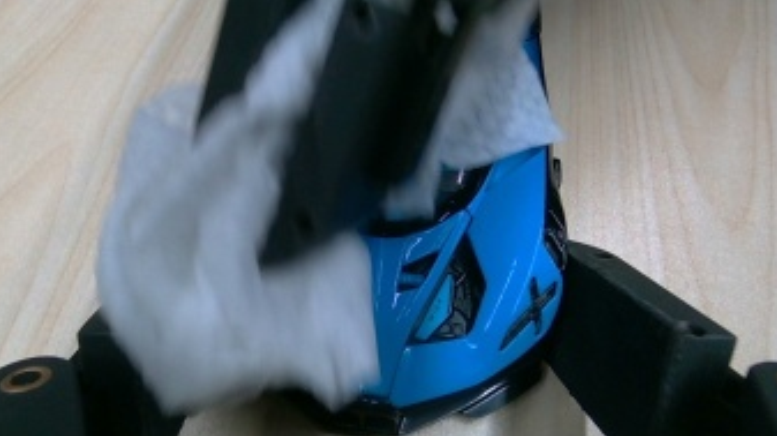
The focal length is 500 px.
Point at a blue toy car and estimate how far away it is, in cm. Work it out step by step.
Position in the image: (469, 266)
Endpoints: (414, 428), (497, 162)
Span in pixels = √((497 − 414)² + (428 − 162)²) = 279 px
Real span ≈ 4.9 cm
Depth = focal length × real span / span in pixels = 500 × 4.9 / 279 = 8.8 cm
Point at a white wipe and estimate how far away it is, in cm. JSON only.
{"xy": [231, 331], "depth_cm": 6.7}
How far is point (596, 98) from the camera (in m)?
0.133
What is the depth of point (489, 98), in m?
0.083
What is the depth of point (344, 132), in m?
0.066
